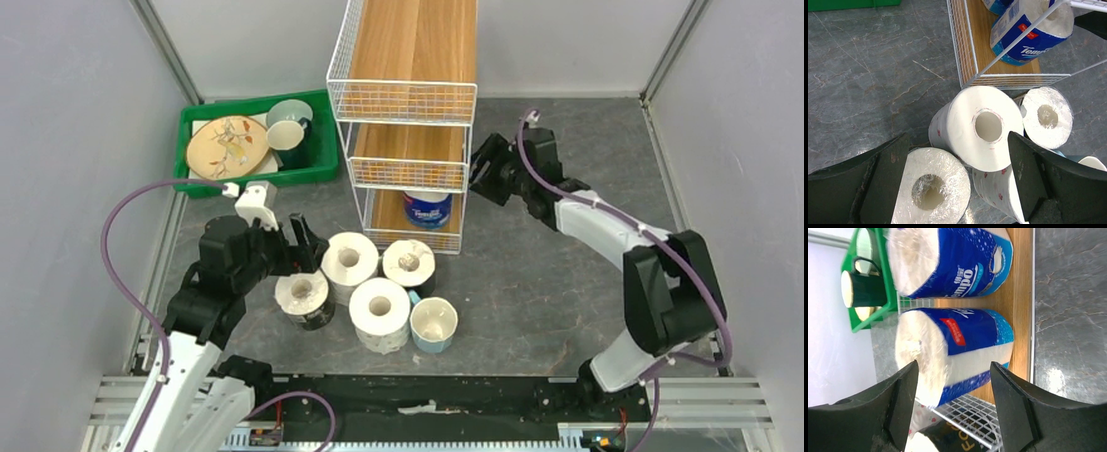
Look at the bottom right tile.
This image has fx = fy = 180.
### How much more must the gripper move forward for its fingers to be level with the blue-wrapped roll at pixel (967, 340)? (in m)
0.036 meters

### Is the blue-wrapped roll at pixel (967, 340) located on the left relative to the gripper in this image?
no

